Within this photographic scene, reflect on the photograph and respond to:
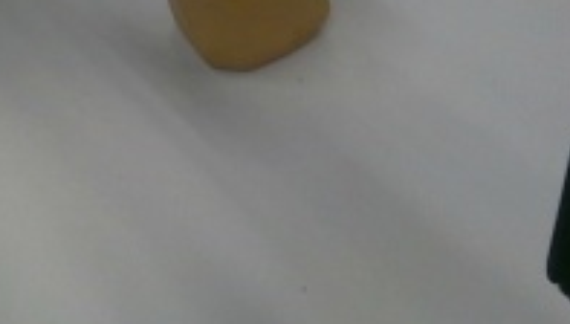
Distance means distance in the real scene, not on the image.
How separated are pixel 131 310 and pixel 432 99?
0.583ft

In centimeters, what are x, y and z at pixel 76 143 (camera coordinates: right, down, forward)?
(-10.3, -0.9, 30.1)

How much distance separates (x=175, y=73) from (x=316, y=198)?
0.10m

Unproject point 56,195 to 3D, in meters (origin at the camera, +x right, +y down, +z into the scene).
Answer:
(-0.107, 0.016, 0.285)

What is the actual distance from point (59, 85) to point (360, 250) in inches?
6.88

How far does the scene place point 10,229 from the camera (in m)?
0.27

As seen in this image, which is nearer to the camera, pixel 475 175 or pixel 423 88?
pixel 475 175

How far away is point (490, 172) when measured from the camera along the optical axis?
0.999 ft

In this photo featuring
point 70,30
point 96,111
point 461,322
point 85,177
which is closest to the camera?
point 461,322

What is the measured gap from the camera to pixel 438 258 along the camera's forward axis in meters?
0.28

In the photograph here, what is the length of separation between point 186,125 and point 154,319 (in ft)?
0.32

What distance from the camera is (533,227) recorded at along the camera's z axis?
0.29 metres

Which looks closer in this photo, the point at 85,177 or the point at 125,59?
the point at 85,177

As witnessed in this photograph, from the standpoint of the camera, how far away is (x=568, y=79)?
33.8 centimetres

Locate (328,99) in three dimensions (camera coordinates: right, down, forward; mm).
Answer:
(21, -32, 324)

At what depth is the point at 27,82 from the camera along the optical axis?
0.32 meters

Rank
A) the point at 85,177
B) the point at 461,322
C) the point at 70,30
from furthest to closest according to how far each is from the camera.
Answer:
the point at 70,30, the point at 85,177, the point at 461,322

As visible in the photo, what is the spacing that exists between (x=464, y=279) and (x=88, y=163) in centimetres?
17.3

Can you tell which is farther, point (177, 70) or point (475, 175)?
point (177, 70)

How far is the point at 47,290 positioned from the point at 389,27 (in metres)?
0.22

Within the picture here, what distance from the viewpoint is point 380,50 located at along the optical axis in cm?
34.4

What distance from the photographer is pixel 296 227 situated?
0.928ft

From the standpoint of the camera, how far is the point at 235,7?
29.0 cm
